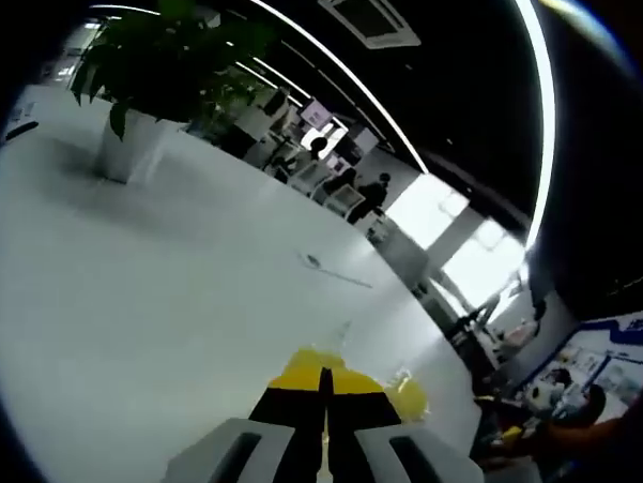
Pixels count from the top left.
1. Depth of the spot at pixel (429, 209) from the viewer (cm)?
507.2 cm
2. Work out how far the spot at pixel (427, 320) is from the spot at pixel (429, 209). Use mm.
4900 mm
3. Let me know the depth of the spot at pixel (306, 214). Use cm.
86.0 cm
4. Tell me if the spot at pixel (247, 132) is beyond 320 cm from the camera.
no
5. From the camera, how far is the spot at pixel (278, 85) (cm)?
537.9 cm
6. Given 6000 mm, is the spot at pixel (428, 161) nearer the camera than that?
yes
